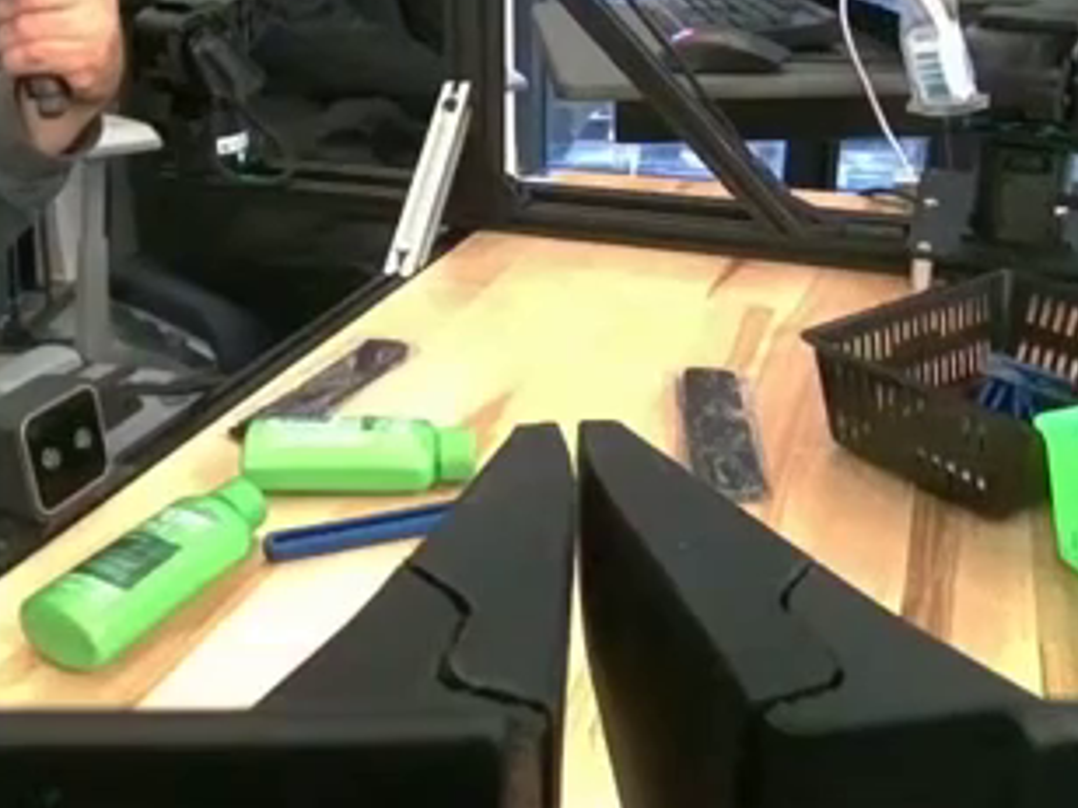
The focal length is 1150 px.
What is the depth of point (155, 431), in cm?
52.9
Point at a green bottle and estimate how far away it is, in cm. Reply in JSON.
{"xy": [85, 617], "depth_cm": 36.4}
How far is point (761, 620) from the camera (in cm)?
6.7
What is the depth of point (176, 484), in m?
0.487
